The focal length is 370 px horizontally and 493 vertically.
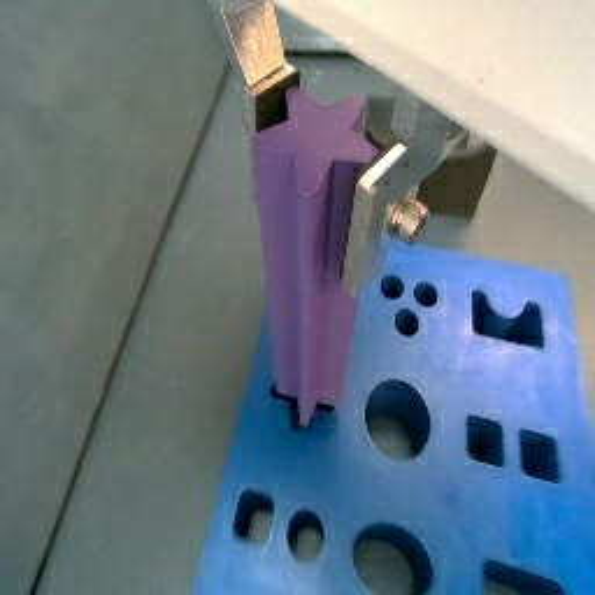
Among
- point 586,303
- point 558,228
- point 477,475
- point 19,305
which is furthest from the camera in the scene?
point 558,228

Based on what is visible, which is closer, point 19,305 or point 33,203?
point 19,305

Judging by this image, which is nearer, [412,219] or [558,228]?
[412,219]

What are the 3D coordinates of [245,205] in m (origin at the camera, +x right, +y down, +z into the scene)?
(-0.051, -0.080, 0.411)

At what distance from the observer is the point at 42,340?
291 mm

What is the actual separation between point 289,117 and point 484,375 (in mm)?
207

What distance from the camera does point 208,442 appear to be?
296 millimetres

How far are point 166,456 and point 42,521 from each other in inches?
3.59

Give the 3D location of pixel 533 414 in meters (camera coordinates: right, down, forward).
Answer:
(0.161, 0.057, 0.239)

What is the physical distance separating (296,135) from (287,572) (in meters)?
0.18

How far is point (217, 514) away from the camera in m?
0.23

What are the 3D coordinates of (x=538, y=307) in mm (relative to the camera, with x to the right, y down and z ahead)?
(189, 4, 276)

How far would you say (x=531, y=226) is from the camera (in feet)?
1.22

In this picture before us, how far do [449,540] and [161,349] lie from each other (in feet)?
0.84

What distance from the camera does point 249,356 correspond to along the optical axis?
32.9cm

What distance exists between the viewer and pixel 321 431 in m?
0.24

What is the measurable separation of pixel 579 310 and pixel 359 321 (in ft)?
0.71

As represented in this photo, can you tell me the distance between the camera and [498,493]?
0.722ft

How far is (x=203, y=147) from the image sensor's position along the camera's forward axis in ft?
1.51

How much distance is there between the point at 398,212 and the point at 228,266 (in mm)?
284

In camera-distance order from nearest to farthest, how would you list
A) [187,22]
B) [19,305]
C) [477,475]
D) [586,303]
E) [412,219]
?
[412,219], [477,475], [19,305], [586,303], [187,22]

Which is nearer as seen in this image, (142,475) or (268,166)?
(268,166)

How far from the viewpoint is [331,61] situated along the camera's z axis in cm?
52.8
